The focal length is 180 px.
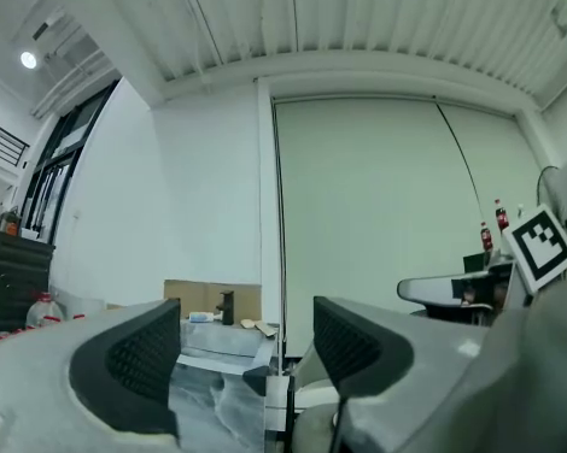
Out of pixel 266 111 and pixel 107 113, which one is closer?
pixel 266 111

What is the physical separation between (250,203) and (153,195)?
77.9 cm

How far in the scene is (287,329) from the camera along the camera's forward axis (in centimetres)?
111.6

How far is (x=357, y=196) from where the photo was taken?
50.59 inches

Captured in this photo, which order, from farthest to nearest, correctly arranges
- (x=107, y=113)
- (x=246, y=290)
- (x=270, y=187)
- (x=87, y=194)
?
(x=107, y=113), (x=87, y=194), (x=270, y=187), (x=246, y=290)

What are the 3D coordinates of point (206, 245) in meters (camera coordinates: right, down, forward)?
(-0.465, 0.120, 1.051)

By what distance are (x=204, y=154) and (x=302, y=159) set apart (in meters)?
0.753

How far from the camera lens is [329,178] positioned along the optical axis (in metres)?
1.322

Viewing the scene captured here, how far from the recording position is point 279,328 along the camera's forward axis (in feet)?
2.880

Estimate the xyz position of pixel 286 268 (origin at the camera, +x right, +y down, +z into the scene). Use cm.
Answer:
(2.3, 27.5, 119.9)

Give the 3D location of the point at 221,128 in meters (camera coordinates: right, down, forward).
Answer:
(-0.481, -0.788, 1.272)

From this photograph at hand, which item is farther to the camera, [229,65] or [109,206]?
[229,65]

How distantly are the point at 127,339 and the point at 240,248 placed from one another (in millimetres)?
1018

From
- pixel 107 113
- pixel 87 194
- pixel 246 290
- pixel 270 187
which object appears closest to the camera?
pixel 246 290

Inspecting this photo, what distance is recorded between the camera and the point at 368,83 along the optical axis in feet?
4.558

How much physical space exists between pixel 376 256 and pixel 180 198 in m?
1.412

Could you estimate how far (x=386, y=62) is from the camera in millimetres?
1241

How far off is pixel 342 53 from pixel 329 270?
6.158 feet

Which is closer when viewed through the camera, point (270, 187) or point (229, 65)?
point (270, 187)

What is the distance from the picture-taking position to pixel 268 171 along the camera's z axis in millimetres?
1114

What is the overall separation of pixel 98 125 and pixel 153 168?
1.725 metres

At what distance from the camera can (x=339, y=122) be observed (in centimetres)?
143.2

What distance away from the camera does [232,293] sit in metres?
0.882
